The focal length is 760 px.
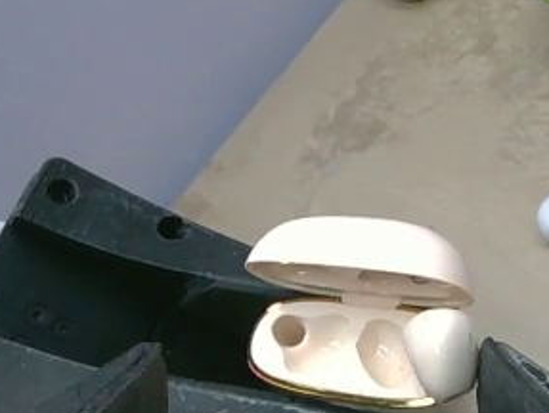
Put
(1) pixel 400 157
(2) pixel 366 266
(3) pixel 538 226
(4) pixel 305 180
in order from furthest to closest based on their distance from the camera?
(4) pixel 305 180
(1) pixel 400 157
(3) pixel 538 226
(2) pixel 366 266

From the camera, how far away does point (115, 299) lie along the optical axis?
21.6cm

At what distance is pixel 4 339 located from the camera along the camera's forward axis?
0.202 meters

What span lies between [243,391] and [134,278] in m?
0.053

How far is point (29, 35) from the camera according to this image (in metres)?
0.702

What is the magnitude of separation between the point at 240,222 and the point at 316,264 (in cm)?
56.5

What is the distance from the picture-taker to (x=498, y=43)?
0.668 m

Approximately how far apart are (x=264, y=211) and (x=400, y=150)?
0.142 meters

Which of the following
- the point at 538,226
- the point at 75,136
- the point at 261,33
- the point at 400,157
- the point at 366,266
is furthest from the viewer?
the point at 261,33

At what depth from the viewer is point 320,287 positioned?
170 mm

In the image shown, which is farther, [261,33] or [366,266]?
[261,33]

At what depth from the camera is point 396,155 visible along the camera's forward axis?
65.9cm

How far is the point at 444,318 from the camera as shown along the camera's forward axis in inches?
5.94

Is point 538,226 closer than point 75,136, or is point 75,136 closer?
point 538,226

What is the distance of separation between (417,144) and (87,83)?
0.323 m

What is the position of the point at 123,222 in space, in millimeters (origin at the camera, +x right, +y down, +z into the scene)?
(-41, 5, 208)

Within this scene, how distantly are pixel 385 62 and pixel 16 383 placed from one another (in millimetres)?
611

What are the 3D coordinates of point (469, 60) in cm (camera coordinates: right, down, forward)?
(17.5, -13.1, 67.6)

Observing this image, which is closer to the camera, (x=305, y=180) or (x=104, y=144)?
(x=305, y=180)

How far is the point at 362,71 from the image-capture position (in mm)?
752

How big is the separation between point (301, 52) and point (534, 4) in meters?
0.258

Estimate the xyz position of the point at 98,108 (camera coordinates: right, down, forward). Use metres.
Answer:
(-0.171, -0.095, 0.759)

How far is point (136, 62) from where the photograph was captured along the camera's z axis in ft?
2.516
